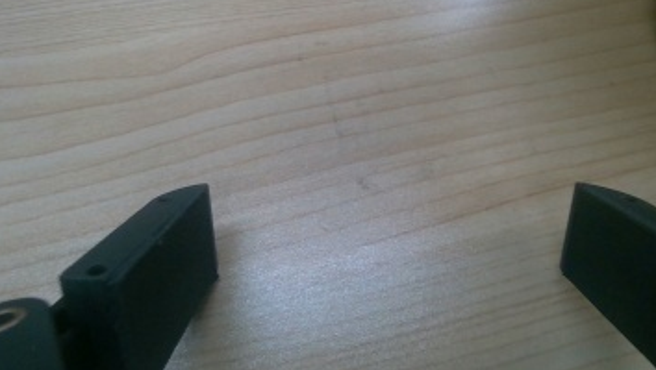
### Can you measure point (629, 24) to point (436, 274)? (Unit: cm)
A straight line from point (629, 24) to point (436, 274) would be 12.1 centimetres long.

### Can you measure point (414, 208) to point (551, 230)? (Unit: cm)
A straight line from point (414, 208) to point (551, 230) would be 3.7 centimetres long.

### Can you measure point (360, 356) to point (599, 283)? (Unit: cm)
A straight line from point (360, 356) to point (599, 283) would be 5.4 centimetres long.

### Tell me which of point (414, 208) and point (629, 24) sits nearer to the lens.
When point (414, 208) and point (629, 24) are compared by distance to the camera, the closer is point (414, 208).

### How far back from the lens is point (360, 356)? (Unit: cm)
The depth at point (360, 356) is 9.5 centimetres.

